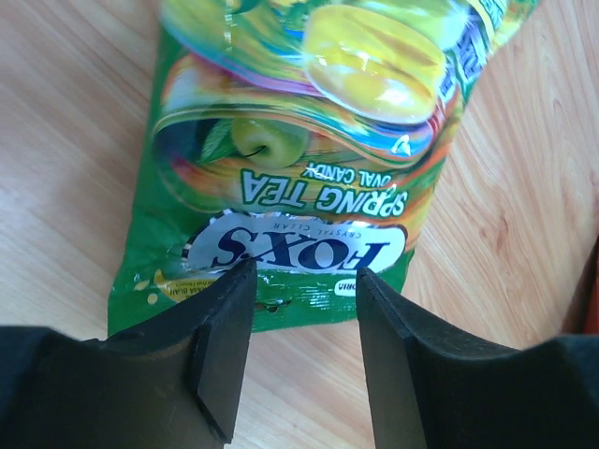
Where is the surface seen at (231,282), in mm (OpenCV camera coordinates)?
(-24, 17, 118)

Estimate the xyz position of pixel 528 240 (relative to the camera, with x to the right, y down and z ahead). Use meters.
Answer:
(0.159, 0.009, 0.258)

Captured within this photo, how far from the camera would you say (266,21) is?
9.7cm

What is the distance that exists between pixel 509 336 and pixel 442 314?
85 mm

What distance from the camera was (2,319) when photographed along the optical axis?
114mm

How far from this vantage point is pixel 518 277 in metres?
0.26

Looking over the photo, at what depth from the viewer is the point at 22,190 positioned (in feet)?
0.36

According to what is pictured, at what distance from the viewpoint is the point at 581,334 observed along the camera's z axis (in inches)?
12.94

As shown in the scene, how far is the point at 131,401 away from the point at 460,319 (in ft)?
0.73

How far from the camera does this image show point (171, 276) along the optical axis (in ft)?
0.41

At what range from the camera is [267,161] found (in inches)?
4.32

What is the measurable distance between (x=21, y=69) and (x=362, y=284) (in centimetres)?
12.6

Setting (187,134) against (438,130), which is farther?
(438,130)

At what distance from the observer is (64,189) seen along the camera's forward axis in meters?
0.12

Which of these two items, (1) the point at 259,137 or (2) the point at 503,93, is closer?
(1) the point at 259,137

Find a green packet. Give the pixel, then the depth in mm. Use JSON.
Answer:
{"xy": [299, 140], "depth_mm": 110}

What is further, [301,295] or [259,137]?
[301,295]

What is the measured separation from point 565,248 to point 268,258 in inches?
10.65
